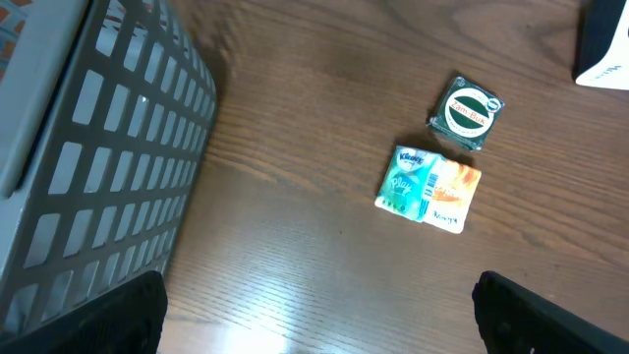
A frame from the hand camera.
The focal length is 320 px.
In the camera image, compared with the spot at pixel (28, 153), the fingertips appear lower.
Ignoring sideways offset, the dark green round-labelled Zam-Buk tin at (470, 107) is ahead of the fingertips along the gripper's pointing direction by 29 centimetres.
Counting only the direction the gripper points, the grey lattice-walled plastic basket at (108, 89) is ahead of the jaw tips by 10 centimetres.
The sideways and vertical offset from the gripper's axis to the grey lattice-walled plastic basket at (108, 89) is 11 centimetres to the left and 4 centimetres up.
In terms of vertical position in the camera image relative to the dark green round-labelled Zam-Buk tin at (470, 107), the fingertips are further down.
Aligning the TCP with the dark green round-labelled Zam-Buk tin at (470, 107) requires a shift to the right.
